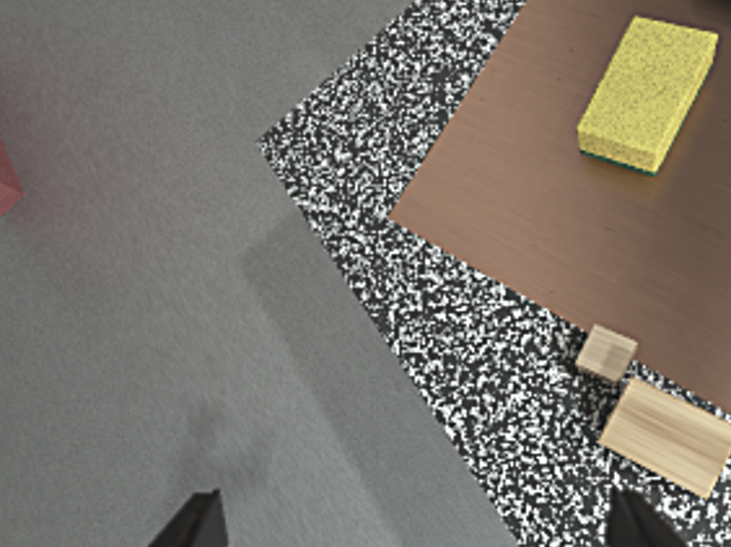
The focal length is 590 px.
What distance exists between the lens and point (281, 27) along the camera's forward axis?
1.463 meters

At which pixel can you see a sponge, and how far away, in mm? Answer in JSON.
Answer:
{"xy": [646, 94], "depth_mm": 395}

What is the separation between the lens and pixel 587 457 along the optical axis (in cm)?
37.5

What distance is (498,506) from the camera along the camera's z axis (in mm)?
388

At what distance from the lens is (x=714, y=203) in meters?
0.390

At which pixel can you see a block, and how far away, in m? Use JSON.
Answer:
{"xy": [670, 436], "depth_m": 0.322}

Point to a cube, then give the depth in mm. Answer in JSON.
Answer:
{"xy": [607, 356], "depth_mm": 362}

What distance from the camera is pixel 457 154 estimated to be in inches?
19.03

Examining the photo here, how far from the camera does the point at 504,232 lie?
44.7cm

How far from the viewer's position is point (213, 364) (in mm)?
1268

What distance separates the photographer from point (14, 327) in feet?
5.081

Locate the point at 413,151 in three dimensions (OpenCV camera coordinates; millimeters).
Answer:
(43, -99, 502)
